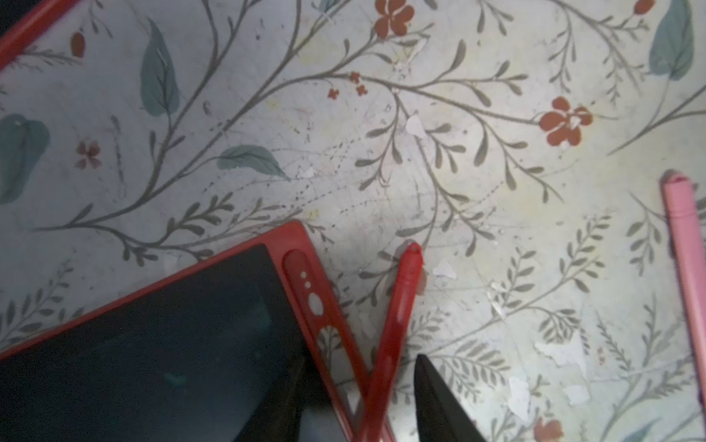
1. distance the red stylus at column 404, row 294 and pixel column 256, row 12
(Unit: meters)
0.111 m
2. I need to know: is the red stylus at column 404, row 294 over 0.06 m from the camera? True or false?
true
3. Find the depth of pixel column 296, row 292. (Unit: meters)
0.099 m
4. Give the depth of pixel column 313, row 187 relative to the camera. (Unit: meters)
0.099 m
5. I'd like the distance from the camera to pixel column 61, row 365. (Unit: meters)
0.100 m
